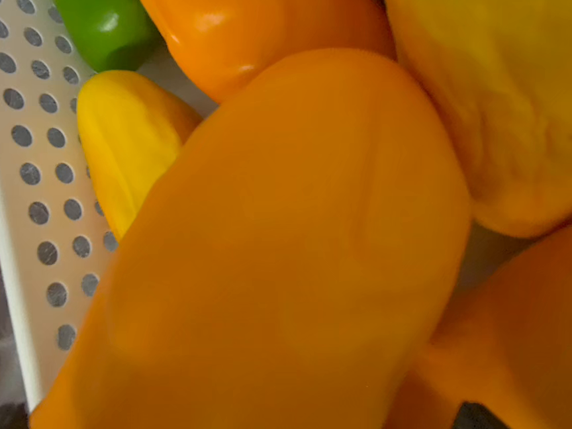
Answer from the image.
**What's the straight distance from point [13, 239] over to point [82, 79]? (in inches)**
I'd say 3.1 inches.

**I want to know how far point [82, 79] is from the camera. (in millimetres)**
188 millimetres, roughly.

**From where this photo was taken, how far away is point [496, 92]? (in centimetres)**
10.0 centimetres, roughly.

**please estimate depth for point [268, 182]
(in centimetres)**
Approximately 9.6 centimetres.

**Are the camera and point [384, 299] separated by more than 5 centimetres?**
yes

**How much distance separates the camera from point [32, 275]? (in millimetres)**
Somewhere near 143 millimetres.

